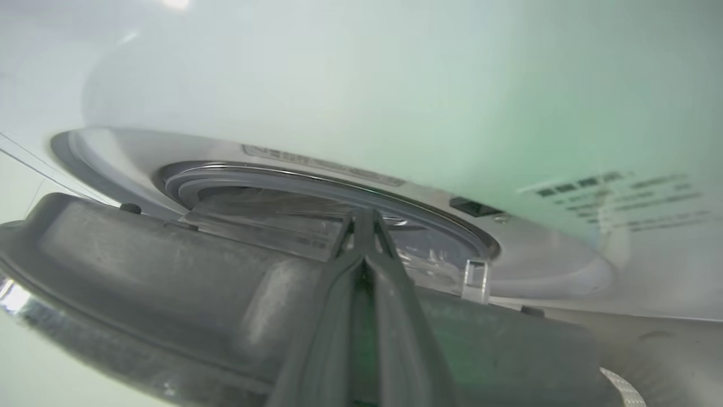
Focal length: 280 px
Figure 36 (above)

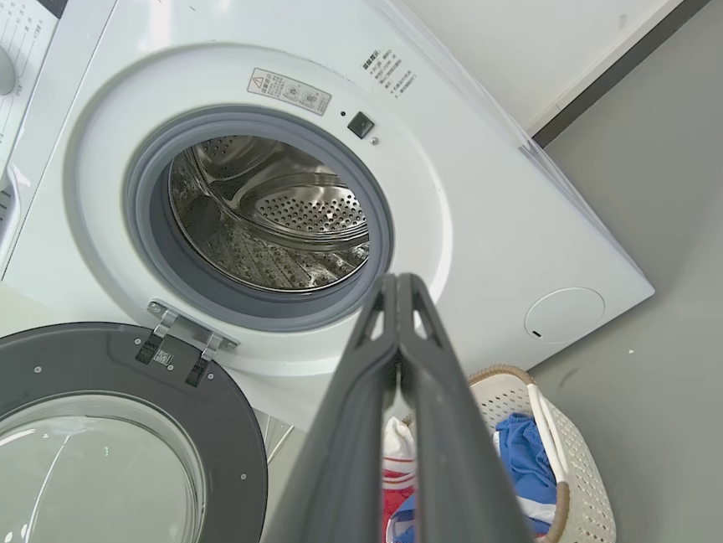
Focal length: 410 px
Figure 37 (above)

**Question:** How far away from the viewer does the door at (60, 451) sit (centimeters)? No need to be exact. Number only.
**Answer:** 51

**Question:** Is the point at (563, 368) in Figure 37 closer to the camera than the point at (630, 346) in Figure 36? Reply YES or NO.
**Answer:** NO

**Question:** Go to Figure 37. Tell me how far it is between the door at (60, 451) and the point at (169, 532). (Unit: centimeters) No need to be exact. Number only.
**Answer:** 17

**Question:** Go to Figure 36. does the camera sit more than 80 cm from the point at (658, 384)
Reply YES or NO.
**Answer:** NO

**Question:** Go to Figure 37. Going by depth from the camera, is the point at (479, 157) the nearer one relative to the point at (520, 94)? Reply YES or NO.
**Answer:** YES

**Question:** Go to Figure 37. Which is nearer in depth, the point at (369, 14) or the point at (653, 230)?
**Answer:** point at (369, 14)

